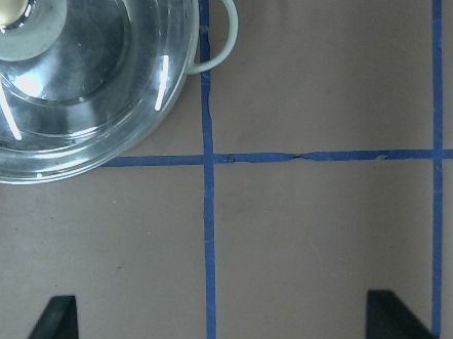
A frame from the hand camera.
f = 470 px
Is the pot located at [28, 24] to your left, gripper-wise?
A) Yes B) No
A
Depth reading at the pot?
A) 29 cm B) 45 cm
A
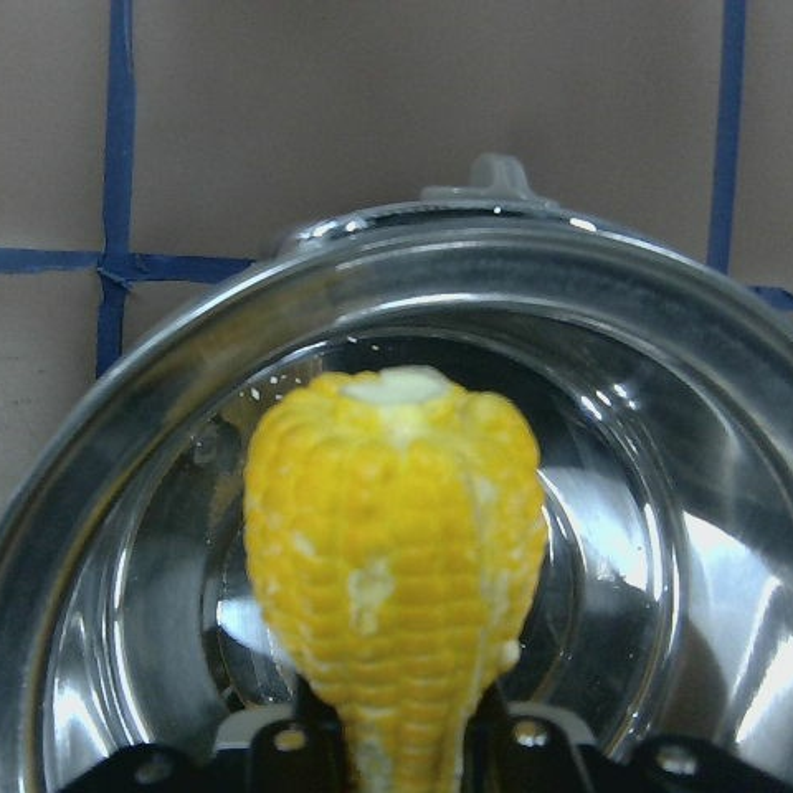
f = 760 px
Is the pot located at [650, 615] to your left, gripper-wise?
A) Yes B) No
B
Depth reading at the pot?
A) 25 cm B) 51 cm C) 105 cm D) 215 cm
A
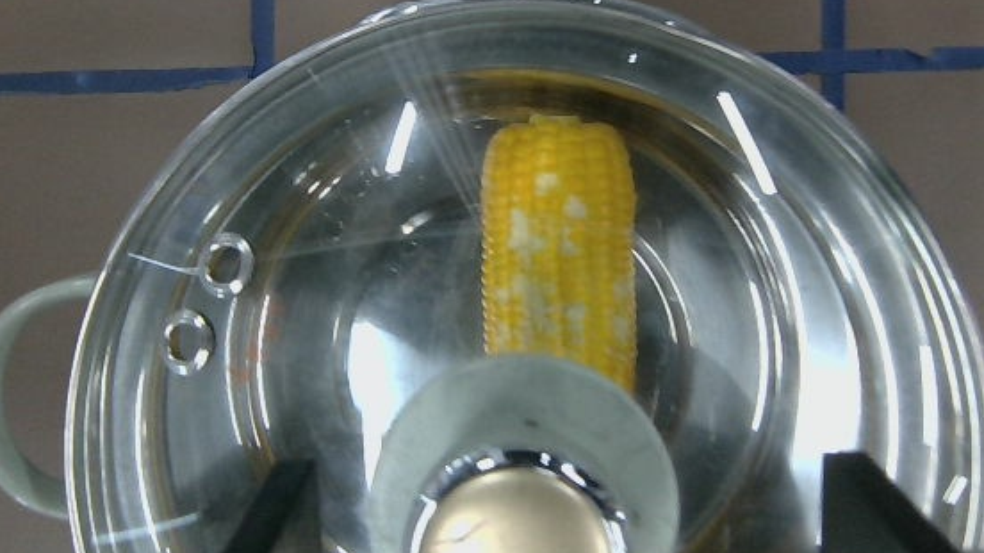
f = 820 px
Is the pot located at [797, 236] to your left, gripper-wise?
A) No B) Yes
A
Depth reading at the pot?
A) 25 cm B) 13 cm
A
